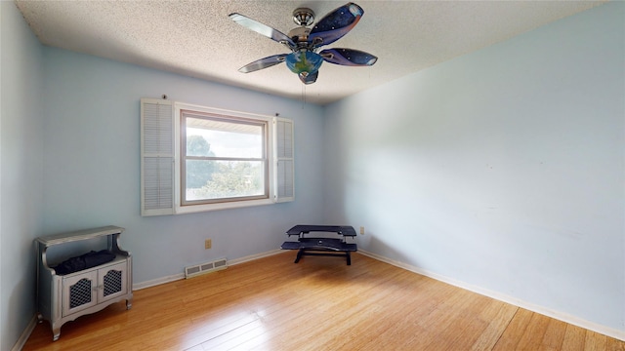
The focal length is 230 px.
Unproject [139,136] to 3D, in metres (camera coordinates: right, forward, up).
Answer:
(-1.91, 2.52, 0.43)

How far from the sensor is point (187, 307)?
2.15 meters

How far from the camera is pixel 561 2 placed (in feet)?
5.59

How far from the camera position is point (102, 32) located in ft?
6.37

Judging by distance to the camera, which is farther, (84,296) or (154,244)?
(154,244)

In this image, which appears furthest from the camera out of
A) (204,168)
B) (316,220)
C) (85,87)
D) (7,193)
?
(316,220)

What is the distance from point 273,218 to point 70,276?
7.18 feet

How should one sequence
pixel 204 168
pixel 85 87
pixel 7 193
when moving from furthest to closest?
pixel 204 168 > pixel 85 87 > pixel 7 193

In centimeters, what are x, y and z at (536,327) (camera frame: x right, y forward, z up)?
(179, 183, -121)

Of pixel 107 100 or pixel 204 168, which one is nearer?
pixel 107 100

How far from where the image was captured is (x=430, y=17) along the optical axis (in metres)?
1.80

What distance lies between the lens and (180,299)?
2.28 m

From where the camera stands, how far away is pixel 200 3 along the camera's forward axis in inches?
64.2

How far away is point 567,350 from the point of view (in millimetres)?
1582

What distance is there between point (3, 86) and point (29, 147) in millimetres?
596

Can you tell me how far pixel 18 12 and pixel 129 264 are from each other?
2.10m

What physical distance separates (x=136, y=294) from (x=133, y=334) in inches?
29.2

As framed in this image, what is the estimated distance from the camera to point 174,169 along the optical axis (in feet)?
8.76

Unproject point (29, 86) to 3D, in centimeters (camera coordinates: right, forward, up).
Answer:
(-226, 184, 72)

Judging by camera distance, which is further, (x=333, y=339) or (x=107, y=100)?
(x=107, y=100)

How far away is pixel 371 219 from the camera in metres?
3.42

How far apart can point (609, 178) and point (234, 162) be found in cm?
367

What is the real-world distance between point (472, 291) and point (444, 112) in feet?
6.36
